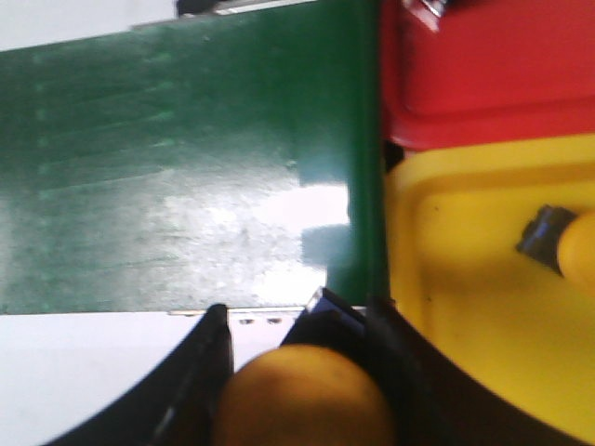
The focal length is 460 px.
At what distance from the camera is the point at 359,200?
0.703ft

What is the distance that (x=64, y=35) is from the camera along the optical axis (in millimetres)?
332

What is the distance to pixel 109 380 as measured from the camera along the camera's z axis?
1.057 ft

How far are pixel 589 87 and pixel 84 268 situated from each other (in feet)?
0.96

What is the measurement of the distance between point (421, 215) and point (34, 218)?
0.22 meters

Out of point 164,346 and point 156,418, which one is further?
point 164,346

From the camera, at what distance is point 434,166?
0.801ft

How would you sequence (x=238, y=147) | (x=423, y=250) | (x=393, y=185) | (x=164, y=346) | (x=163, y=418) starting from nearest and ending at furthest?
(x=163, y=418) < (x=238, y=147) < (x=393, y=185) < (x=423, y=250) < (x=164, y=346)

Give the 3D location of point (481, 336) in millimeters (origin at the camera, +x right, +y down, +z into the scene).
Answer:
(108, 72, 266)

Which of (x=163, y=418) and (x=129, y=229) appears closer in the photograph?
(x=163, y=418)

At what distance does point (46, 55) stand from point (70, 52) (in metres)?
0.01

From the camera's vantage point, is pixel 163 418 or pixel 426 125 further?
pixel 426 125

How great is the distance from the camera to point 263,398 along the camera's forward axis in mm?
92

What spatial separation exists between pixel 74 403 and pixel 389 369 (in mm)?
313

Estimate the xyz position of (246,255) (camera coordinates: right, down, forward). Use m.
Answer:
(-0.024, 0.022, 0.226)

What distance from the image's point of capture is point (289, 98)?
221mm

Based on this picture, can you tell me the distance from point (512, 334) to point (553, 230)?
74 mm

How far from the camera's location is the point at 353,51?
215mm

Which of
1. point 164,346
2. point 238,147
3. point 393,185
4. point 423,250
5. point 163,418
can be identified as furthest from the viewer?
point 164,346

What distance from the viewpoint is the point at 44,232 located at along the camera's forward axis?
25.1 centimetres

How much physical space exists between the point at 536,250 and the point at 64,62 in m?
0.27

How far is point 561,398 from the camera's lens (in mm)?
257

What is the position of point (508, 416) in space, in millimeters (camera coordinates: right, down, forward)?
(30, 29, 66)
